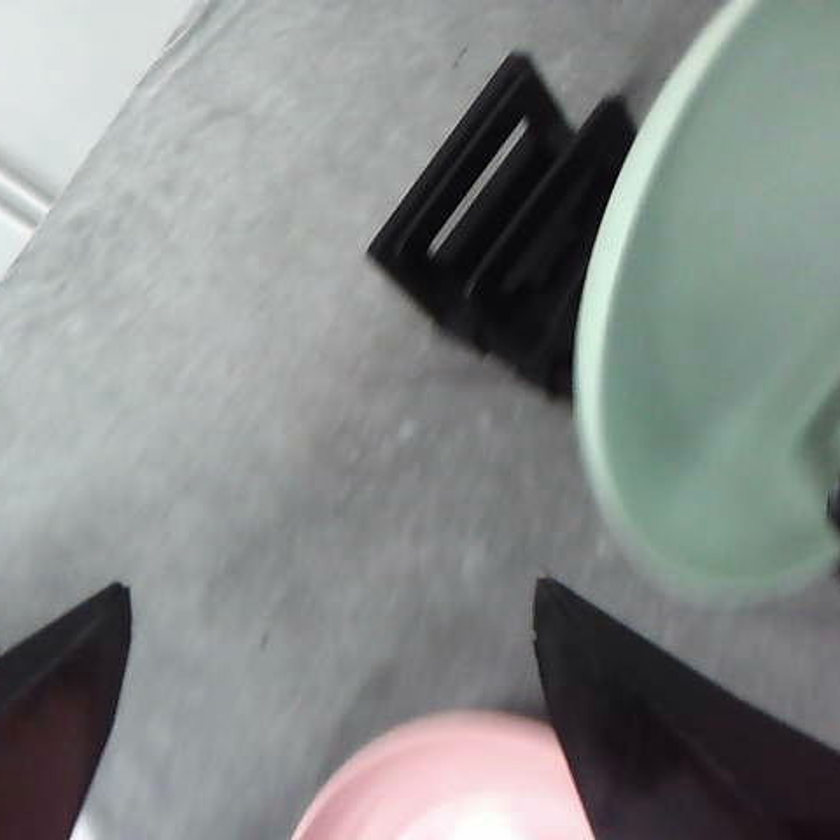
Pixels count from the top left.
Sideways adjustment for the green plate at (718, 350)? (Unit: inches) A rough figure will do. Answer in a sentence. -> I need to move sideways to line up with the green plate at (718, 350), and the move is 5 inches right.
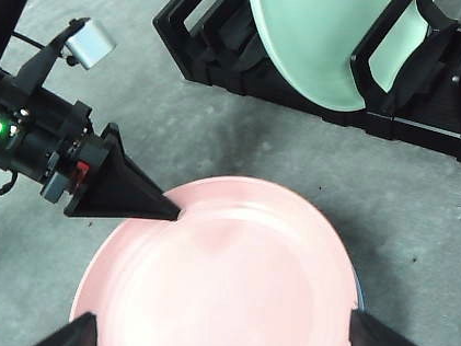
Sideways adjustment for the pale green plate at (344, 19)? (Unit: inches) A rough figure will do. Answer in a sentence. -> I need to move sideways to line up with the pale green plate at (344, 19), and the move is 4 inches right.
